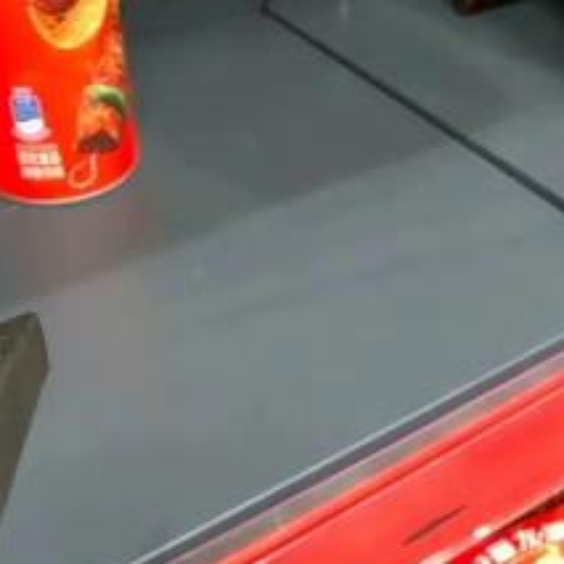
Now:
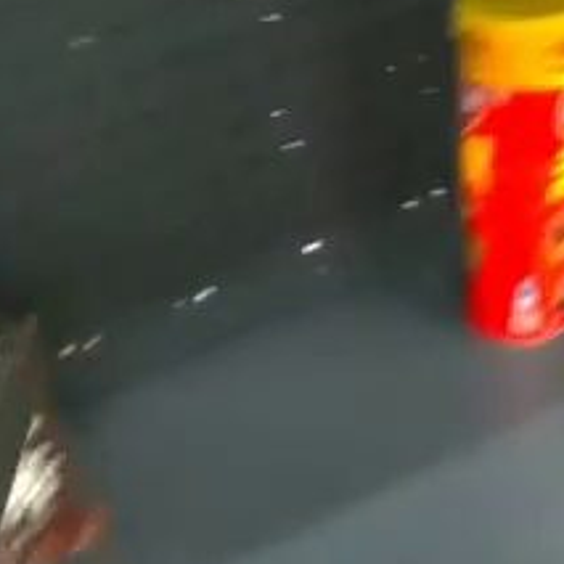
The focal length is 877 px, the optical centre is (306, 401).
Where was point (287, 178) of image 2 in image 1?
out of view
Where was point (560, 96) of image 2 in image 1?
out of view
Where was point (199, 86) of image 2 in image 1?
out of view
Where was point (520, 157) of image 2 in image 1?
out of view
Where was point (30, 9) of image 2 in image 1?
out of view
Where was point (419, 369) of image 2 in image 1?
out of view
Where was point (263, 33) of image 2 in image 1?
out of view
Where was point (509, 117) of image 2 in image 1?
out of view
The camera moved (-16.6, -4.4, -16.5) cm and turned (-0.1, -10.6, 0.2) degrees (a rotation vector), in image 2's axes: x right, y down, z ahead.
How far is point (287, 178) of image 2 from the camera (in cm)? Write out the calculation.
Match in image 1: out of view, so can't triangulate
Depth by eye: about 50.2 cm
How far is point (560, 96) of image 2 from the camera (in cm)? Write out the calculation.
Match in image 1: out of view, so can't triangulate
Depth by eye: about 40.0 cm
